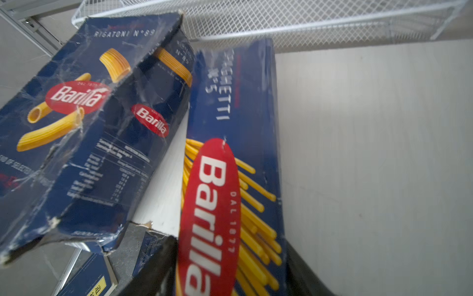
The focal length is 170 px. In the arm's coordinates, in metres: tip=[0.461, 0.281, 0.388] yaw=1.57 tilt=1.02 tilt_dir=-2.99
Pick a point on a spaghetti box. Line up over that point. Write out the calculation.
Spaghetti box: at (243, 102)
Where the gripper would land: (233, 244)
Offset right in the picture ≈ 0.020 m
Offset up in the picture ≈ 0.062 m
Picture right, in the arm's axes = (cos(yaw), sin(yaw)) = (cos(1.57), sin(1.57)) = (0.001, 1.000)
Picture up, in the arm's axes = (-sin(yaw), cos(yaw)) = (-1.000, 0.001)
Move = offset right × picture right + offset up × picture up = 0.020 × (0.001, 1.000) + 0.062 × (-1.000, 0.001) = (-0.062, 0.020) m
Target = tip + move = (0.461, 0.281) + (-0.062, 0.020) = (0.399, 0.301) m
Distance to move = √((-0.062)² + 0.020²) = 0.065 m
Lined up to begin with (within 0.02 m)? 0.065 ≥ 0.02, so no
